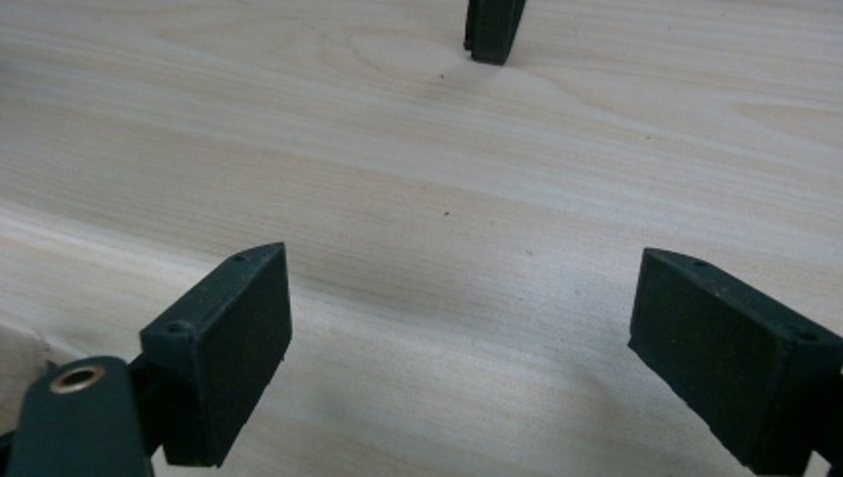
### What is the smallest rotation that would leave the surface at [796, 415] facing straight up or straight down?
47 degrees.

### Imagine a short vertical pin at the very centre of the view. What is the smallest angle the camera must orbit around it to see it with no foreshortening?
58 degrees.

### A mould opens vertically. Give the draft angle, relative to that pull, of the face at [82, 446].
51 degrees.

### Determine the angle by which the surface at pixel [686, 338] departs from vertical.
9 degrees.

